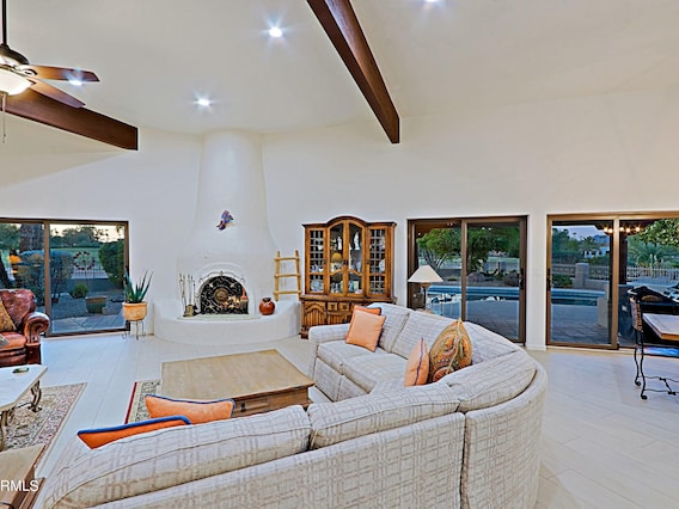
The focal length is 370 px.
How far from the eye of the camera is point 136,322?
629cm

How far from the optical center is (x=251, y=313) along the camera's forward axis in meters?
6.45

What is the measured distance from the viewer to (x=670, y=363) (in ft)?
15.8

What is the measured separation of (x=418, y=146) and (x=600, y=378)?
394 cm

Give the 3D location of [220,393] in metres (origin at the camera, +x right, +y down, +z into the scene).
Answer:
(-0.86, 1.01, 2.71)

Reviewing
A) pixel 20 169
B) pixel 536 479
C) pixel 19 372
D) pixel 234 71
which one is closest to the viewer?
pixel 536 479

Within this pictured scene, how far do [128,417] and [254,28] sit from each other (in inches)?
144

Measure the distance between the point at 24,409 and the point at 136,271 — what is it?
3342 millimetres

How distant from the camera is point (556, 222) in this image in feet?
18.2

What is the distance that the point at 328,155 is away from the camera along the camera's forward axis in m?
6.54

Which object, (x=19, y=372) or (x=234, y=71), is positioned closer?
(x=19, y=372)

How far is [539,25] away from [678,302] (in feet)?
14.2

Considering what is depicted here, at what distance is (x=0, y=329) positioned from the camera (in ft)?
13.6

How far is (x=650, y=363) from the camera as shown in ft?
15.8

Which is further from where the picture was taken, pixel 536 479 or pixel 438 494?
pixel 536 479

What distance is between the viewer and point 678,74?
178 inches

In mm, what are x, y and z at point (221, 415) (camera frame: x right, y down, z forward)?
(-474, 647, 1504)

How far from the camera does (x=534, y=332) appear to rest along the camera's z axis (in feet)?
18.1

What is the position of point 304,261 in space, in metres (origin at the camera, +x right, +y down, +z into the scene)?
(-0.62, 0.11, 6.56)

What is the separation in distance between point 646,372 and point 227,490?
5.19 metres

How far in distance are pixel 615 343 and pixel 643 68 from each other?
359 centimetres

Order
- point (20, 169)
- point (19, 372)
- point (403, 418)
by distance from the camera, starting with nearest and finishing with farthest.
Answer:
1. point (403, 418)
2. point (19, 372)
3. point (20, 169)

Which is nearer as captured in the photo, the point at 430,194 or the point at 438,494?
the point at 438,494
